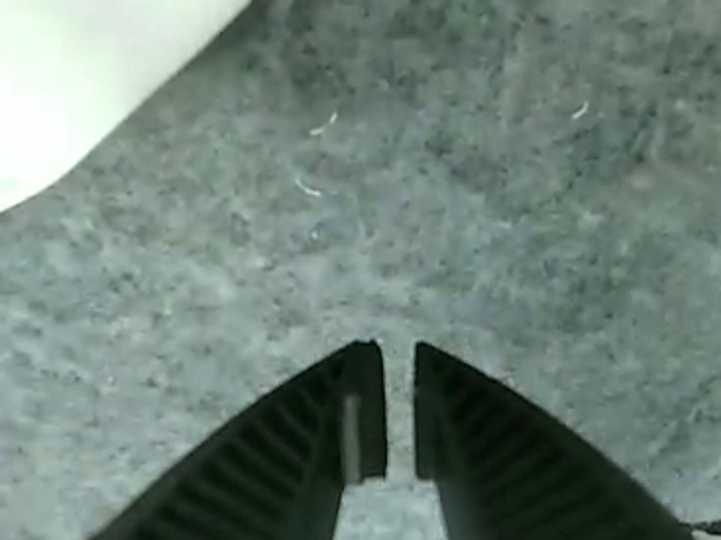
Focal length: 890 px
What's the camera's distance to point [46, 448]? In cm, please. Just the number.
18.1

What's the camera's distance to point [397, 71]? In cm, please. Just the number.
13.2

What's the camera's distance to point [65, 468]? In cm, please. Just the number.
18.5

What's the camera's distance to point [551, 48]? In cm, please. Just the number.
13.1

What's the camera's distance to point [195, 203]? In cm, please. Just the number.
14.5

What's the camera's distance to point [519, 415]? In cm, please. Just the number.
11.0

